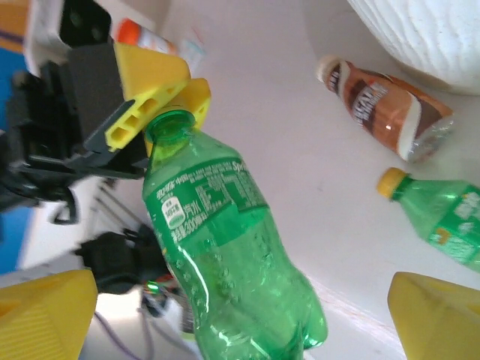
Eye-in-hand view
The brownish bottle at (x=386, y=112) lies to the gripper's right.
Ignoring sideways offset, the green bottle at (x=226, y=248) is ahead of the fingertips along the gripper's axis by 1.3 inches.
For the fingertips to be even with the brownish bottle at (x=386, y=112), the arm must advance 7.9 inches.
